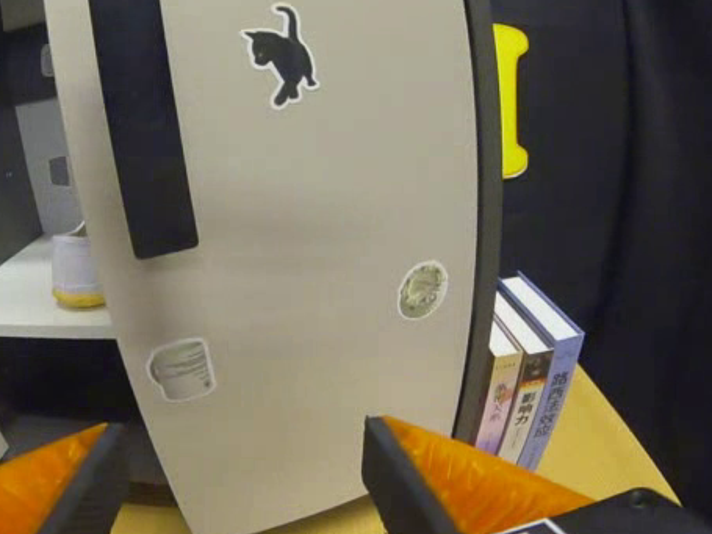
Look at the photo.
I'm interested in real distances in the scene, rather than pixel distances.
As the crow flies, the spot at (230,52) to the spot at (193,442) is 11.3 in.
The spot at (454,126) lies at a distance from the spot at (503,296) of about 12.5 in.
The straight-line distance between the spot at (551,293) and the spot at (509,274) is 5.5 in.
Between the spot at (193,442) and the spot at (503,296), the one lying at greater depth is the spot at (503,296).
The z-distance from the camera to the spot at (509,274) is 34.4 in.
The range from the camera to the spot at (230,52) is 9.0 in.
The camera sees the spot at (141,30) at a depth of 7.9 in.
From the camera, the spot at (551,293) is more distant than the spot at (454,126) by 25.1 in.
